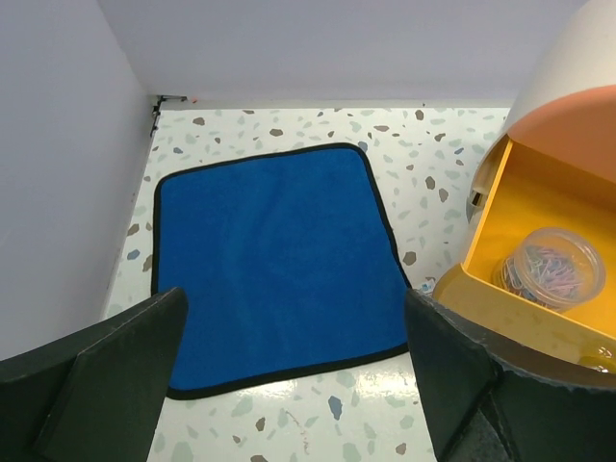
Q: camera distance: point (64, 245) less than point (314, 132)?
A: Yes.
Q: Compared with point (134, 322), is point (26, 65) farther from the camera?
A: Yes.
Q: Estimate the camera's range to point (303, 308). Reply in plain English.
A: From the viewpoint of this photo, point (303, 308) is 40.7 cm away.
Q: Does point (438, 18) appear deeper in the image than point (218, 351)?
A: Yes.
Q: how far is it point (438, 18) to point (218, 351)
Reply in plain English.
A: The actual distance between point (438, 18) and point (218, 351) is close to 48.2 cm.
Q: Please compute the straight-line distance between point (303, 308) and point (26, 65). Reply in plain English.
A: Straight-line distance, point (303, 308) to point (26, 65): 35.3 cm.
